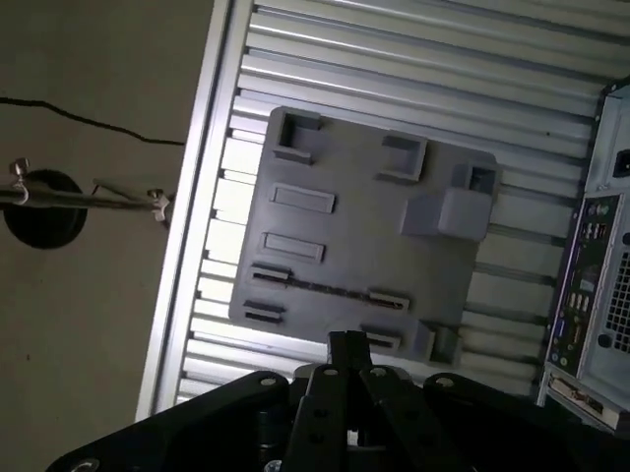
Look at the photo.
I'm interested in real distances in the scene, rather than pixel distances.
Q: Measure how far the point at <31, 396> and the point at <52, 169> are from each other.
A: approximately 69.3 centimeters
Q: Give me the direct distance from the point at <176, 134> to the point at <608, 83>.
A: approximately 104.9 centimeters
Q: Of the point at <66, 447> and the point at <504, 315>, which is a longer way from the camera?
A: the point at <66, 447>
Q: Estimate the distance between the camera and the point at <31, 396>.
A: approximately 117.1 centimeters
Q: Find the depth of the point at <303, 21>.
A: approximately 36.6 centimeters
